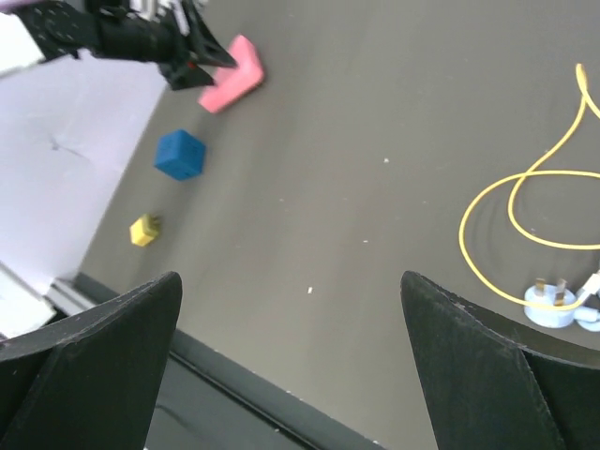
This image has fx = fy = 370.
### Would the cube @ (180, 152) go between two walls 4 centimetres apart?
No.

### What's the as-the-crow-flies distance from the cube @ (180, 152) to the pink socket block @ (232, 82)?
Approx. 14.8 centimetres.

